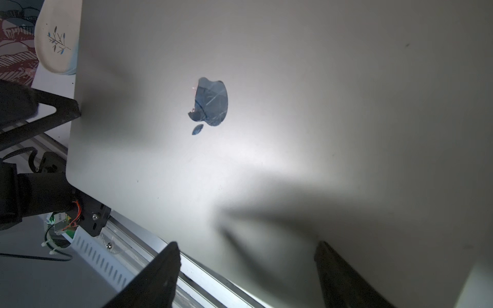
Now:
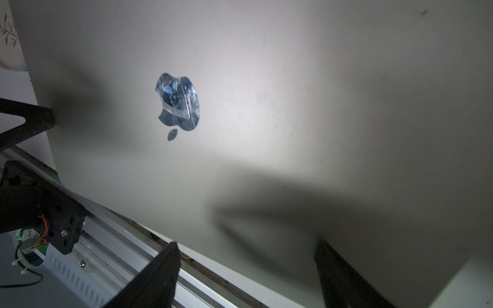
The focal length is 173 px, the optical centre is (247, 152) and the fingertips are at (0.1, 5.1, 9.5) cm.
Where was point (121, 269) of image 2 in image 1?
[143, 251]
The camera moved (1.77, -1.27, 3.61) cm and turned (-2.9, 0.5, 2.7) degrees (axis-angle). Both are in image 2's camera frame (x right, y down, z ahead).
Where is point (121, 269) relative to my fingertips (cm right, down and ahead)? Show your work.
Match in image 1: (143, 251)
Lens distortion: small
Corrected for the turn = (143, 251) rotated by (2.9, -0.5, -2.7) degrees = (148, 245)
Shift in x = 148 - 121 = 27 px
Pixels from centre = 148 - 247 = -99 px
Depth = (focal length * move right - pixels from centre * move ahead) / shift = (173 * 1.77 - (-99) * 3.61) / 27 = (306.21 - (-357.39)) / 27 = 663.6 / 27 = 24.6 cm
Right of the camera: about -18.0 cm
Down from the camera: about 15.5 cm
From the fingertips = (right, down, depth) - fingertips = (-18.0, 15.5, 24.6) - (0.1, 5.1, 9.5) = (-18.1, 10.4, 15.1) cm
Is that point where the fingertips would close? no
